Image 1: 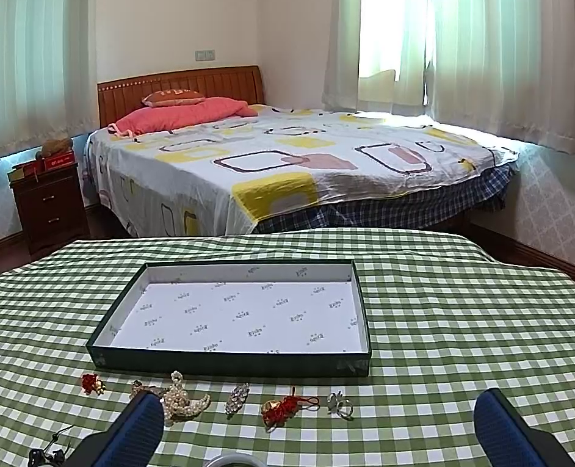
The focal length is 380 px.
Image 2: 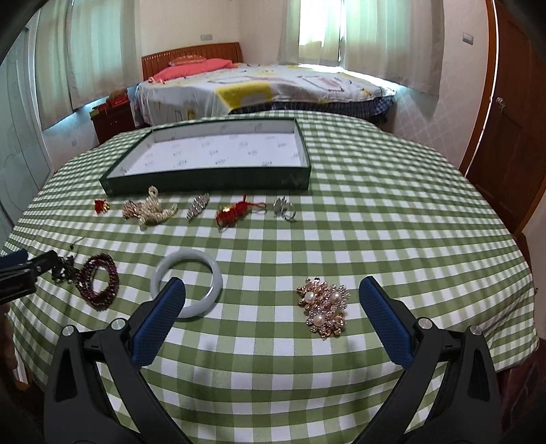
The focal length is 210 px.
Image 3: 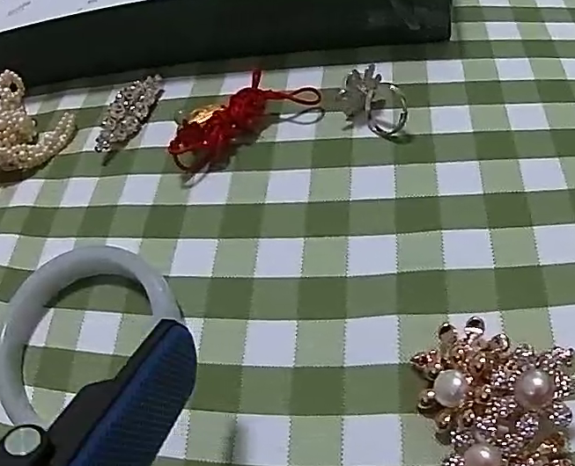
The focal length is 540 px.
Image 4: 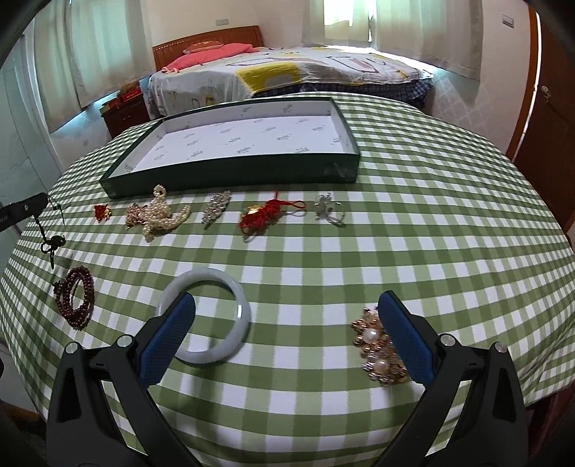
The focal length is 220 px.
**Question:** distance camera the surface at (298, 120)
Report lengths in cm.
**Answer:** Around 33.8 centimetres

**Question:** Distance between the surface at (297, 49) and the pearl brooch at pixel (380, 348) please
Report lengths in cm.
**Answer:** Around 208.4 centimetres

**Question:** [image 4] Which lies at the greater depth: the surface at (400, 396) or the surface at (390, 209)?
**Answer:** The surface at (390, 209)

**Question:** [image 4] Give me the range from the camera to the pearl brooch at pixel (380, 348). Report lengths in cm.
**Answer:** Around 10.8 centimetres

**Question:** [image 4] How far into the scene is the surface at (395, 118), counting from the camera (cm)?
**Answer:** Around 35.3 centimetres

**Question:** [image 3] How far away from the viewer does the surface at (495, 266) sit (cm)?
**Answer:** Around 15.2 centimetres

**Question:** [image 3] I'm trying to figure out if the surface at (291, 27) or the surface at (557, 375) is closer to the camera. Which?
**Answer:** The surface at (557, 375)

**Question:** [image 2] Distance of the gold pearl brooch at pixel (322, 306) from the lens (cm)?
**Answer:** Around 14.9 centimetres

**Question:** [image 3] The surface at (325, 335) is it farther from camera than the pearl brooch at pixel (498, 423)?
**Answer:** Yes

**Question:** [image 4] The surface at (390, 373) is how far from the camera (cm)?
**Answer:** Around 9.9 centimetres

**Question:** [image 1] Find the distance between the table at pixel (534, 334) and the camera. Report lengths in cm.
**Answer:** Around 41.7 centimetres

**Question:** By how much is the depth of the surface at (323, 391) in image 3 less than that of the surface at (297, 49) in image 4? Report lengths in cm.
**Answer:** 127.2 centimetres

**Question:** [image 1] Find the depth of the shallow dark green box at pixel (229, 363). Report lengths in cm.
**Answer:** Around 37.8 centimetres

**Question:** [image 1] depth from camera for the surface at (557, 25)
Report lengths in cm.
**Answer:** Around 114.8 centimetres

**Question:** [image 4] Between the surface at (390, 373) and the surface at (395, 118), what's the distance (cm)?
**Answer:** Around 42.4 centimetres

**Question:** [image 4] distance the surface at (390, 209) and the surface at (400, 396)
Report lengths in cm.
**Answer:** Around 15.9 centimetres

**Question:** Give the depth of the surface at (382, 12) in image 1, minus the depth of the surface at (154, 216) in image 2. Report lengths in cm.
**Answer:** 163.9 centimetres

